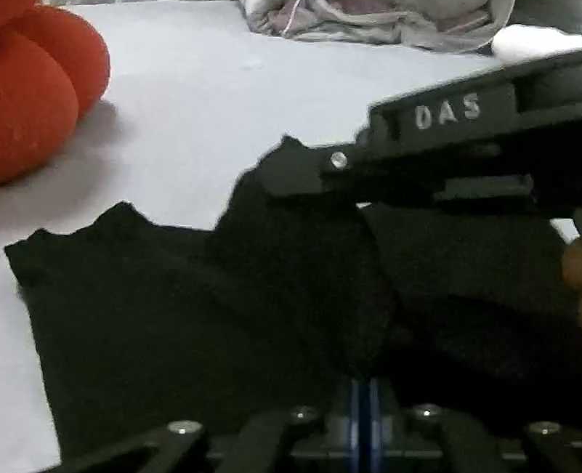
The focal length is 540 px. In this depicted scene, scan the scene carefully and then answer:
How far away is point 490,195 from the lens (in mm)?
184

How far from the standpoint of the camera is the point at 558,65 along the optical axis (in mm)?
109

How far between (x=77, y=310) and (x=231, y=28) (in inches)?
30.51

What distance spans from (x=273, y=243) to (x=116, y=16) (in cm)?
90.6

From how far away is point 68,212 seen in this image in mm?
293

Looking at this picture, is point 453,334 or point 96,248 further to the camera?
point 96,248

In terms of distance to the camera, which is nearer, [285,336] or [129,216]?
[285,336]

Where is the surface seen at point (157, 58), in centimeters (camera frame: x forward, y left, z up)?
(64.6, 17.2, 22.3)

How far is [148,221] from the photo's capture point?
27.8 cm

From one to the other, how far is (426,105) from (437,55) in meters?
0.789

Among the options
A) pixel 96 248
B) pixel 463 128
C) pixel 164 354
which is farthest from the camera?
pixel 96 248

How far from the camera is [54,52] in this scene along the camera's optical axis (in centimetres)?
35.3

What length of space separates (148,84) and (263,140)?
195 millimetres

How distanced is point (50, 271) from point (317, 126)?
292 mm

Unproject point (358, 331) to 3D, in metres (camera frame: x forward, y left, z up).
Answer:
(0.188, -0.023, -0.033)

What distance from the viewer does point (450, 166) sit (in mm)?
146

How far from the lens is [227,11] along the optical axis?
1.088 m

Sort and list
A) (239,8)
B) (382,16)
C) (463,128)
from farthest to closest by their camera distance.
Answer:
(239,8) > (382,16) > (463,128)

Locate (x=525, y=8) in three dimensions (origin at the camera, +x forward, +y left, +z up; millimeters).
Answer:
(949, -458, 467)

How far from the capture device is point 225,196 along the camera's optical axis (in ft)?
1.077

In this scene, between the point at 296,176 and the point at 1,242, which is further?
the point at 1,242

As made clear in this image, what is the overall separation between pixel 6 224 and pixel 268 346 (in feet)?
0.585

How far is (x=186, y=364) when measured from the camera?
183 mm
